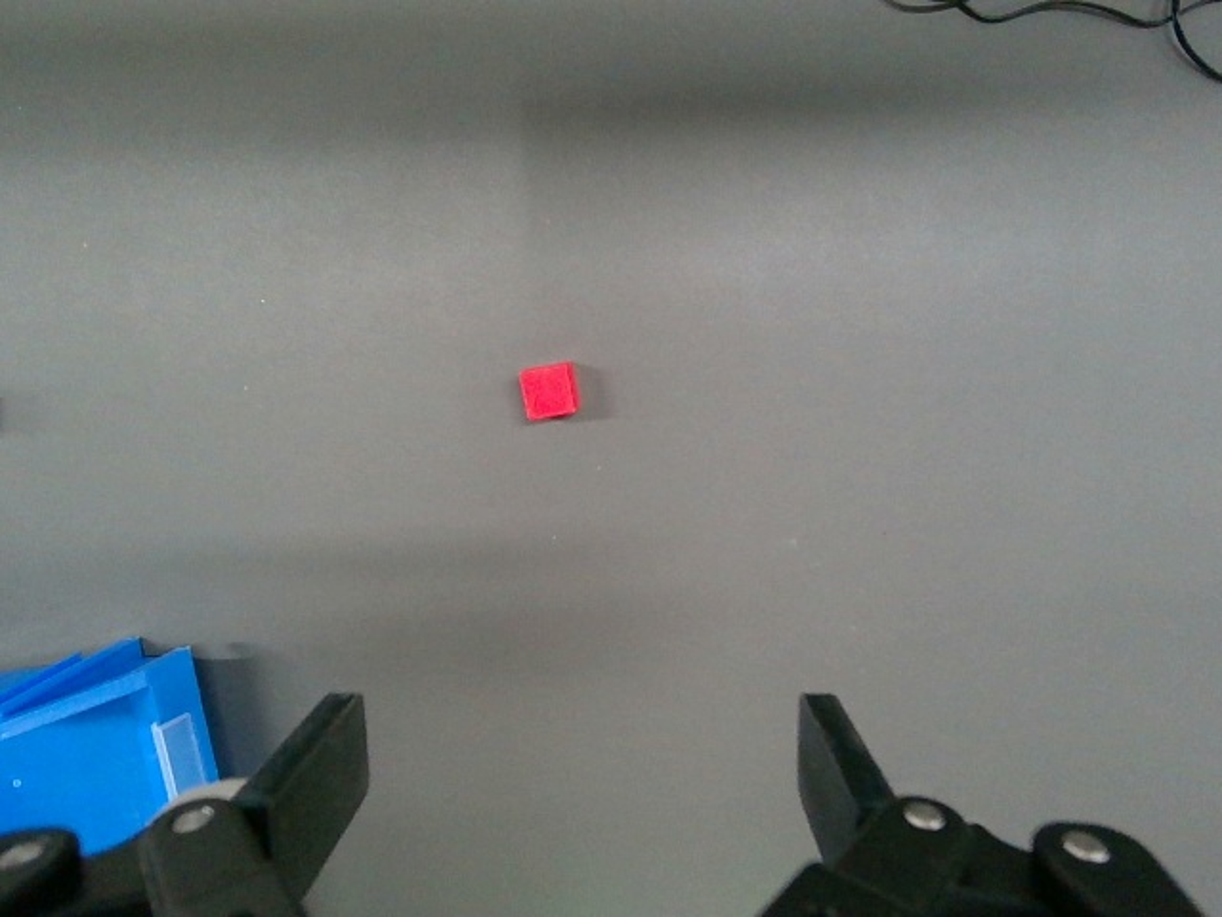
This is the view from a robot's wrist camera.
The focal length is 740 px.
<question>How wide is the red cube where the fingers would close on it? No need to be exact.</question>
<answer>About 4 centimeters across.</answer>
